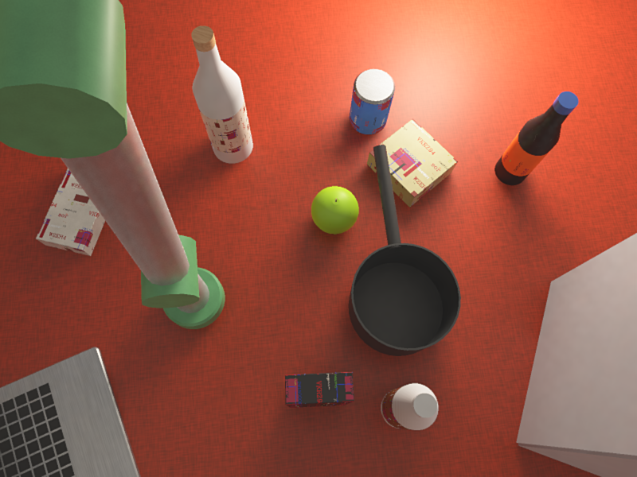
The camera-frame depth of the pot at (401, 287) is 89.1cm.
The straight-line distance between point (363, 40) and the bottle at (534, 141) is 43.4cm.
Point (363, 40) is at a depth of 107.1cm.
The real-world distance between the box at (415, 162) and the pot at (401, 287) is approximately 22.7cm.
